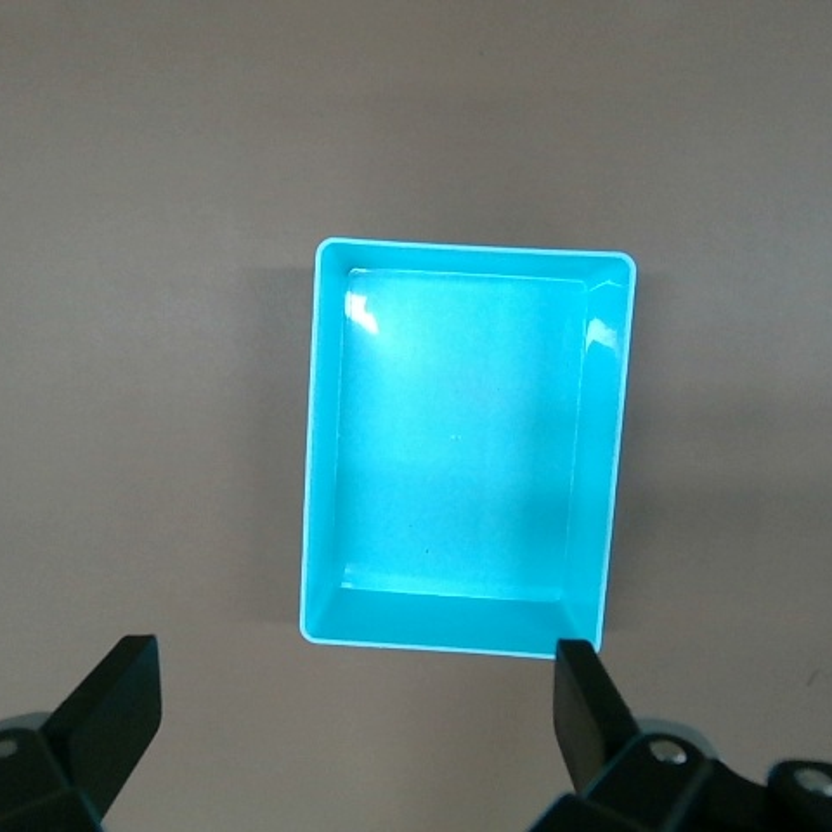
Input: 24 in wide hole, the blue container pass or not
Options: No | Yes
Output: Yes
Input: What distance is the blue container from the camera at?
Options: 24.3 in | 5.6 in | 11.7 in
Output: 24.3 in
